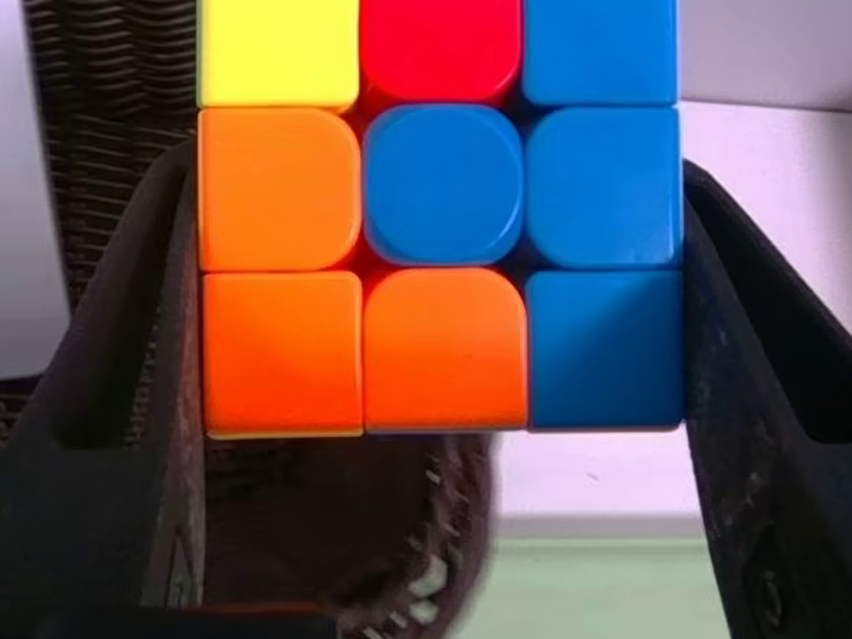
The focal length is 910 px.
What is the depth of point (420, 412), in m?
0.108
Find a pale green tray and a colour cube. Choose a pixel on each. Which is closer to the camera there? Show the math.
Pale green tray: pixel (594, 607), depth ~ 29.2 cm
Colour cube: pixel (444, 183), depth ~ 10.8 cm
Comparison: 10.8 < 29.2
Closer to the camera: colour cube
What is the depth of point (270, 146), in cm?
10.8
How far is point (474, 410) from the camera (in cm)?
10.8
